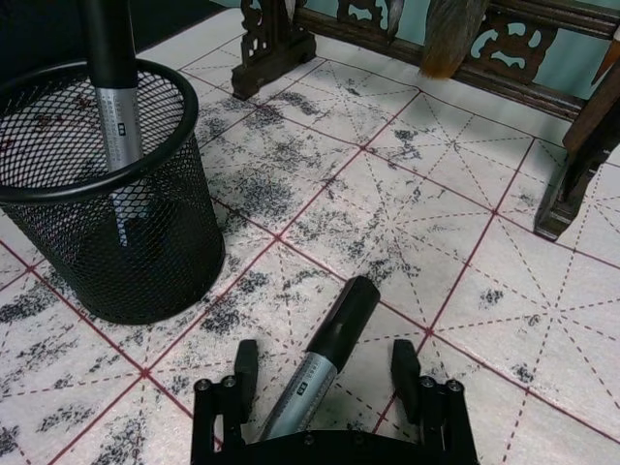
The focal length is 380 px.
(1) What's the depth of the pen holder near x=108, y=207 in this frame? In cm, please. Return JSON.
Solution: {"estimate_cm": 13.4}
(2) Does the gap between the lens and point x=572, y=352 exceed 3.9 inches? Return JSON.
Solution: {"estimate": true}
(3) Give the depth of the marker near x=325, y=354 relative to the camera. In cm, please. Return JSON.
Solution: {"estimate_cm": 17.1}
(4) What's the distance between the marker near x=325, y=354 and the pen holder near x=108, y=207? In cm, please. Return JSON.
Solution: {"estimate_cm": 10.7}
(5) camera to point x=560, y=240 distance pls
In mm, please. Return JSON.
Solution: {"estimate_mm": 232}
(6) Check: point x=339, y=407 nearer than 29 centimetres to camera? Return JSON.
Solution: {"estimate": true}
